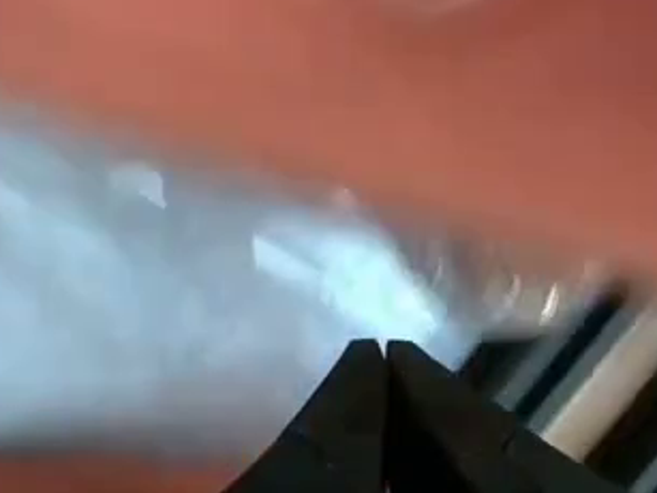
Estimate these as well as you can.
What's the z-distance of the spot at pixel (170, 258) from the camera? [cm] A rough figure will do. The spot at pixel (170, 258) sits about 17 cm away.
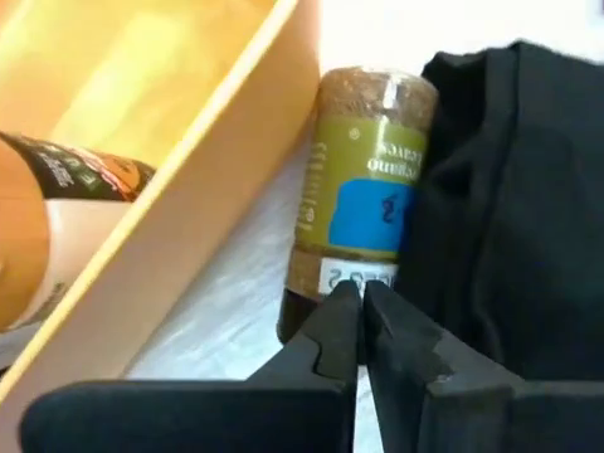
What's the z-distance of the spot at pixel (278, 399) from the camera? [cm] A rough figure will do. The spot at pixel (278, 399) sits about 3 cm away.
